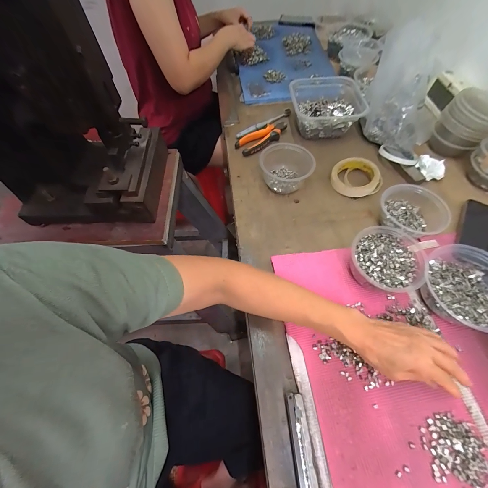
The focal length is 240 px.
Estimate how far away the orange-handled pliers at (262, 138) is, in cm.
62.5
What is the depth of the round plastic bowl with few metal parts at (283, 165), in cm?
53.7
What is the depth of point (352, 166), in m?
0.534
